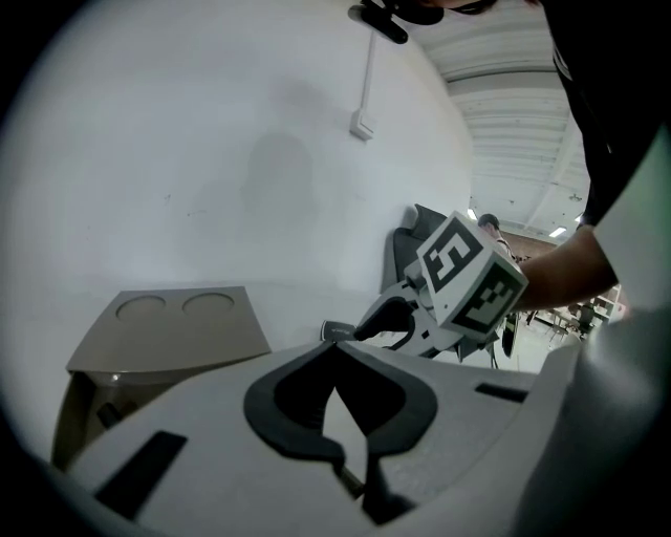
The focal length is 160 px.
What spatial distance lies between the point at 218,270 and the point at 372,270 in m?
0.618

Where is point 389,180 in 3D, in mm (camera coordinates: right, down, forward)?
(244, -385, 646)

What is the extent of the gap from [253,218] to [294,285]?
0.247m

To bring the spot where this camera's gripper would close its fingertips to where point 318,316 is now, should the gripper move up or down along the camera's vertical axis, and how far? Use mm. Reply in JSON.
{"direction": "down", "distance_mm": 58}

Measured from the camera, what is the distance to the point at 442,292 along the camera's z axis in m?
0.105

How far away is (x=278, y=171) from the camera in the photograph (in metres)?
0.386

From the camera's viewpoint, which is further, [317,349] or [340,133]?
[340,133]

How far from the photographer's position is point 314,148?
1.374 ft

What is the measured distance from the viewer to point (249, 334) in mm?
172

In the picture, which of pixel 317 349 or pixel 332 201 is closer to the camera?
pixel 317 349

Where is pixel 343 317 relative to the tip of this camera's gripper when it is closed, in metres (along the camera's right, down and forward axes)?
(0.010, 0.066, 0.243)

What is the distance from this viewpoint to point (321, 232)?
0.523 meters

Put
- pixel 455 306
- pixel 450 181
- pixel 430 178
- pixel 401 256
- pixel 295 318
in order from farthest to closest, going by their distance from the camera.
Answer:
pixel 450 181
pixel 430 178
pixel 401 256
pixel 295 318
pixel 455 306

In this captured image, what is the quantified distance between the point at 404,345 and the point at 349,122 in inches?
26.48

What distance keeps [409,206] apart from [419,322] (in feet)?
2.675

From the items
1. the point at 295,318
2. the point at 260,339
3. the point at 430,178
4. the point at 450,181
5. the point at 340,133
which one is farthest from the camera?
the point at 450,181

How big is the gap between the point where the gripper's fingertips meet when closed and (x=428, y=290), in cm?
9.5

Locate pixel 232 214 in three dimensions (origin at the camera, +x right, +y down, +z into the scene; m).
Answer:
(-0.265, -0.131, 0.352)

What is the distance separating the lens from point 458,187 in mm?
1264

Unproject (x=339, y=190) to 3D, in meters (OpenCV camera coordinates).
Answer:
(0.012, -0.261, 0.515)

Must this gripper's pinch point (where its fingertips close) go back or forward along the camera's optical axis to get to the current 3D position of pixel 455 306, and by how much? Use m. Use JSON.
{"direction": "back", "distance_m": 0.021}

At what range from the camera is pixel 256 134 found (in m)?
0.318

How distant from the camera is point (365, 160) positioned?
539 mm

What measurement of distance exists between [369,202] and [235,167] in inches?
19.24

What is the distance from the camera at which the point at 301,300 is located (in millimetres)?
388

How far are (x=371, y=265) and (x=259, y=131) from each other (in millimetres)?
658

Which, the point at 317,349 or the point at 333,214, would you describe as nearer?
the point at 317,349
